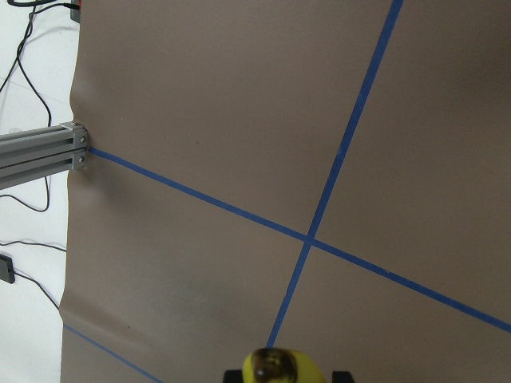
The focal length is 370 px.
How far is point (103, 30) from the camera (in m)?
0.501
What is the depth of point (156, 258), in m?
0.590
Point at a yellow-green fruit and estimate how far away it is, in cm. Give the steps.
Location: (268, 365)
Edges: (243, 365), (316, 365)
Size in the image = 316 - 243 = 73 px
Actual size: about 3.0 cm
Depth = focal length * actual size / size in the image = 370 * 3.0 / 73 = 15.2 cm
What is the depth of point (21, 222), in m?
0.863
